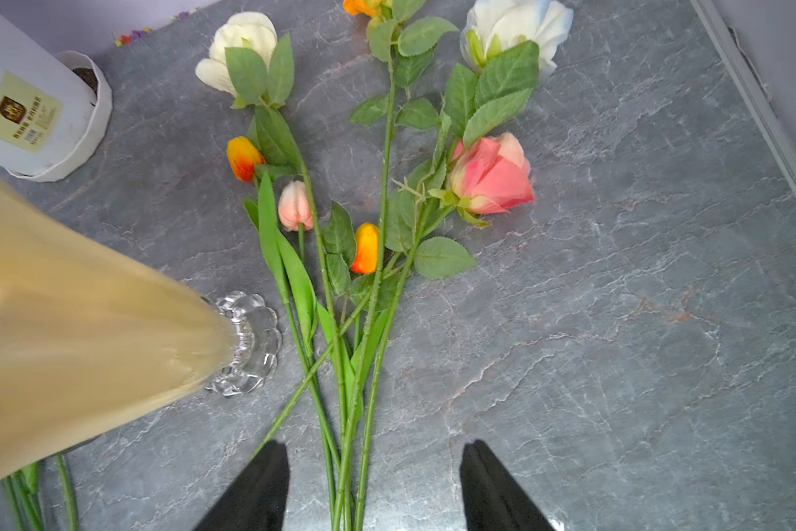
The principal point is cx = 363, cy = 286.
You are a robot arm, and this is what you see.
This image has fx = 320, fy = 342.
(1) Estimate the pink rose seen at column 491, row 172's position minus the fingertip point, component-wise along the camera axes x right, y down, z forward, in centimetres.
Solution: 8.6, -12.2, 13.8
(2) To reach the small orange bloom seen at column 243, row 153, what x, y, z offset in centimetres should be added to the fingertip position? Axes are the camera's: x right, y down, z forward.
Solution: -12.5, -16.4, 21.7
